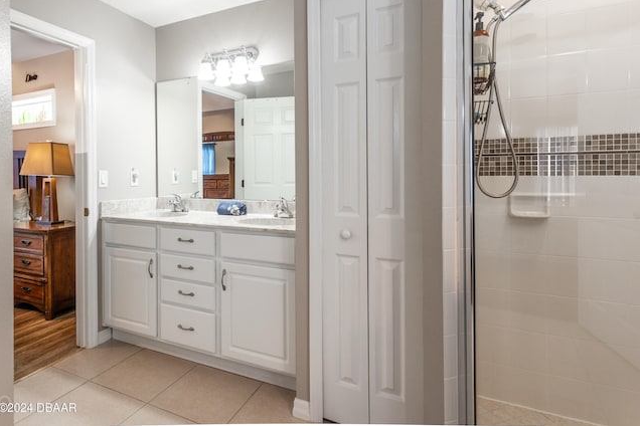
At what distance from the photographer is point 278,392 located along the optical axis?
1943 mm

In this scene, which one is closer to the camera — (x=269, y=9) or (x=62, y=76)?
(x=269, y=9)

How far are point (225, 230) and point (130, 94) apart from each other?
4.98 ft

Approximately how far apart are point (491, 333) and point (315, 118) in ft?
3.77

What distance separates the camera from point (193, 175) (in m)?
2.78

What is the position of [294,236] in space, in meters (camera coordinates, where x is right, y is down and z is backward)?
(-0.13, 0.12, -1.80)

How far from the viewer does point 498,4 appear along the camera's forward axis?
1.26 m

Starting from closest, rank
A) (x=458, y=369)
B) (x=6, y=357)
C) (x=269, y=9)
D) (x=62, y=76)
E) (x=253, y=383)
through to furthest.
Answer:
(x=6, y=357)
(x=458, y=369)
(x=253, y=383)
(x=269, y=9)
(x=62, y=76)

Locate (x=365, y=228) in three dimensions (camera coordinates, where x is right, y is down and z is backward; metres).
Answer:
(0.20, 0.07, -1.56)

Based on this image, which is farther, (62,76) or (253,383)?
(62,76)

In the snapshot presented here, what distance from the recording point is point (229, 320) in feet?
6.60

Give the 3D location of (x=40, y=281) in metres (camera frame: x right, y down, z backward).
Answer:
(-2.36, 0.58, -2.95)

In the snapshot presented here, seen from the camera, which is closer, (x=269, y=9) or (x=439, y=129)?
(x=439, y=129)

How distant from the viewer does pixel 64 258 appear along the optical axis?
3021 mm

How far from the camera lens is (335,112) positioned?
1.60 metres

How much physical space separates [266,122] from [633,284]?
2121 millimetres

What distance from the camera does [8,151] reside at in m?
1.07

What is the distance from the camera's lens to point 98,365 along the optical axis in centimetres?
220

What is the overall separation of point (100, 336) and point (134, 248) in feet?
2.38

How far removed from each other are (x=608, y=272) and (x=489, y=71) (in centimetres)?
77

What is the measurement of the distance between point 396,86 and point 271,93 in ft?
4.02

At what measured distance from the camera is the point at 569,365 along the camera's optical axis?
1.18 metres

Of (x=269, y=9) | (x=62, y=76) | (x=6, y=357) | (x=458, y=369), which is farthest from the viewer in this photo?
(x=62, y=76)
